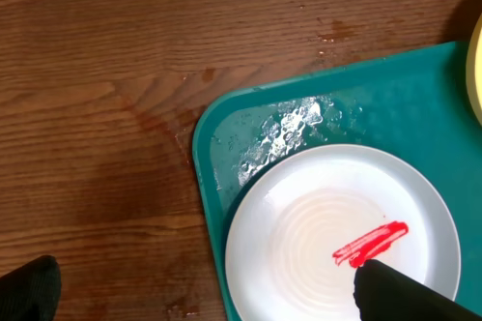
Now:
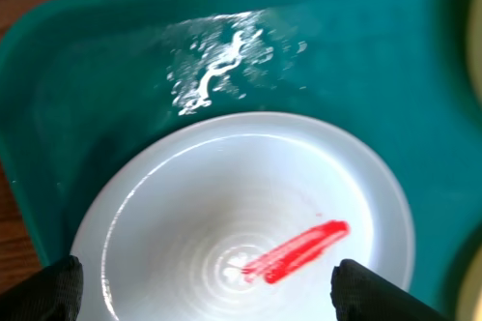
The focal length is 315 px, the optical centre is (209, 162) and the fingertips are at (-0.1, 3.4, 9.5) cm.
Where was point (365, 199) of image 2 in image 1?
[417, 207]
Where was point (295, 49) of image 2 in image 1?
[355, 112]
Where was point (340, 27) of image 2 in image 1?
[383, 98]
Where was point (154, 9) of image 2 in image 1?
[275, 94]
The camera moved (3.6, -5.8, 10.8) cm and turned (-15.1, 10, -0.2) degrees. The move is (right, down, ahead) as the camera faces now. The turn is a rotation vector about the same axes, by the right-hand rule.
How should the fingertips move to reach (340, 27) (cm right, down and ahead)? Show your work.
In image 1: (383, 98)
Lens distortion: small, but the shift is too small to rely on once the turn is undone
Estimated depth: about 15.9 cm
Right of the camera = (x - centre x) * depth / focal length = (340 - 209) * 15.9 / 315 = 6.6 cm
Down from the camera = (y - centre y) * depth / focal length = (27 - 162) * 15.9 / 315 = -6.8 cm
From the fingertips = (right, down, depth) - fingertips = (6.6, -6.8, 15.9) - (-0.1, 3.4, 9.5) = (6.7, -10.2, 6.4) cm
Would the fingertips close on that exact spot? no
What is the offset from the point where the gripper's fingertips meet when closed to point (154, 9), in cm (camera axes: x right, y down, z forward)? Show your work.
In image 1: (275, 94)
Lens distortion: small
Corrected for the turn = (275, 94) rotated by (15.1, -10, 0.2) degrees = (223, 2)
Shift in x = 223 - 154 = 69 px
Pixels from centre = 223 - 209 = 14 px
Depth = (focal length * move right - pixels from centre * move ahead) / shift = (315 * 3.6 - 14 * 10.8) / 69 = (1134 - 151.2) / 69 = 982.8 / 69 = 14.2 cm
Right of the camera = (x - centre x) * depth / focal length = (154 - 209) * 14.2 / 315 = -2.5 cm
Down from the camera = (y - centre y) * depth / focal length = (9 - 162) * 14.2 / 315 = -6.9 cm
From the fingertips = (right, down, depth) - fingertips = (-2.5, -6.9, 14.2) - (-0.1, 3.4, 9.5) = (-2.4, -10.3, 4.7) cm
Would the fingertips close on that exact spot? no
